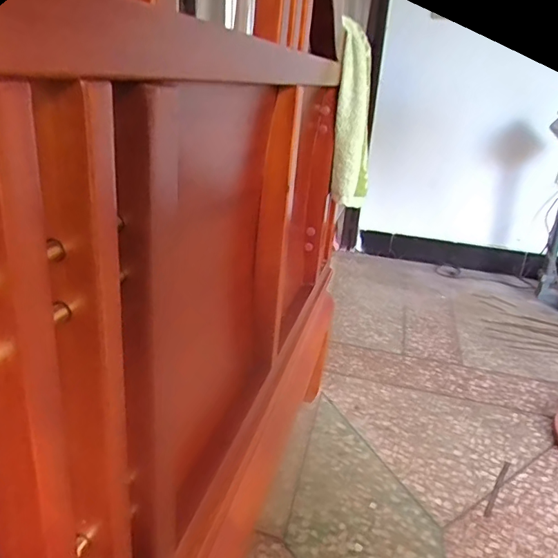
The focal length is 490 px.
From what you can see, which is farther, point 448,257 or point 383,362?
point 448,257

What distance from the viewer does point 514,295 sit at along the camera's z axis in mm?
1987

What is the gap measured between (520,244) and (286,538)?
73.32 inches

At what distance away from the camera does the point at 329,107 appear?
832 mm

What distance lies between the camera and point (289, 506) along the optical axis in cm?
95.0

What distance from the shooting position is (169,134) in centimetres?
54.4

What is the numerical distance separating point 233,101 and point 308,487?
2.566ft

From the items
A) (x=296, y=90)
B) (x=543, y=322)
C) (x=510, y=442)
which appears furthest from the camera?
(x=543, y=322)

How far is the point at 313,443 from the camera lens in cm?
110.9

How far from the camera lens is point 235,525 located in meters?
0.600

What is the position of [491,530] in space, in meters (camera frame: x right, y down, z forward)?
(0.404, 0.479, 0.927)

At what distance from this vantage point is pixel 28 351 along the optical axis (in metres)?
0.195

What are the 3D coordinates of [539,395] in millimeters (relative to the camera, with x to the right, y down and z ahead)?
(718, 321, 1342)

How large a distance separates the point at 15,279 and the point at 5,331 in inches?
0.89

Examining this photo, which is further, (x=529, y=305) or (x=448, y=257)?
(x=448, y=257)

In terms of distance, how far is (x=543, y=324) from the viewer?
1.734m

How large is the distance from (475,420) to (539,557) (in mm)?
368

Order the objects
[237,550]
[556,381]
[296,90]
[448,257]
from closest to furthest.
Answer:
[296,90], [237,550], [556,381], [448,257]

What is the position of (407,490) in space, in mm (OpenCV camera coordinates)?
(262, 433, 996)

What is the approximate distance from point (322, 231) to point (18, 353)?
0.798 metres

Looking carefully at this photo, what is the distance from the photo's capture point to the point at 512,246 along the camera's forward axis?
2302mm

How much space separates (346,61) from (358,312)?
1.038 metres

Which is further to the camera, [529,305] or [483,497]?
[529,305]
